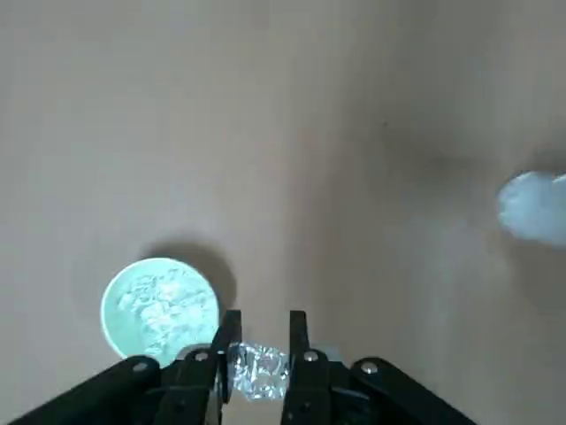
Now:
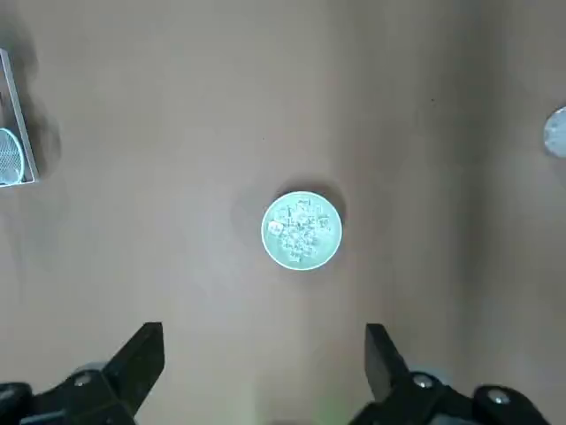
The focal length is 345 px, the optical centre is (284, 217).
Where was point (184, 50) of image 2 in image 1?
[22, 42]
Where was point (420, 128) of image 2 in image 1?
[341, 183]
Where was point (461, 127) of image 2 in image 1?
[394, 187]
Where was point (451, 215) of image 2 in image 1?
[376, 301]
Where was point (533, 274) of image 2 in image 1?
[478, 385]
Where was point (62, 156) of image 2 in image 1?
out of view
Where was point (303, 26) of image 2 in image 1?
[193, 32]
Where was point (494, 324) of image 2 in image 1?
out of view
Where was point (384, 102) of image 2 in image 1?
[294, 143]
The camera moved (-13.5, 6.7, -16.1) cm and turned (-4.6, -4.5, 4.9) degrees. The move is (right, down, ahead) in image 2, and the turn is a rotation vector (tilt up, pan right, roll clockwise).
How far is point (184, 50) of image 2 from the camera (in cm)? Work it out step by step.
Same point in image 1: (22, 42)
Lens distortion: small
Without the rotation = (22, 42) rotated by (4.6, 4.5, -4.9) degrees = (38, 39)
Disparity in x = 38 - 184 = -146 px
Pixels from centre = 38 - 284 = -246 px
Depth = (focal length · move right - pixels from centre · move ahead) / disparity = (345 · (-13.5) - (-246) · (-16.1)) / (-146) = (-4657.5 - 3960.6) / (-146) = -8618.1 / (-146) = 59.0 cm
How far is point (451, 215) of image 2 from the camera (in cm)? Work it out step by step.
Same point in image 1: (376, 301)
Lens distortion: small
Without the rotation = (376, 301) rotated by (4.6, 4.5, -4.9) degrees = (410, 265)
Disparity in y = 265 - 215 = 50 px
Pixels from centre = 265 - 217 = 48 px
Depth = (focal length · move down - pixels from centre · move ahead) / disparity = (345 · 6.7 - 48 · (-16.1)) / 50 = (2311.5 - (-772.8)) / 50 = 3084.3 / 50 = 61.7 cm
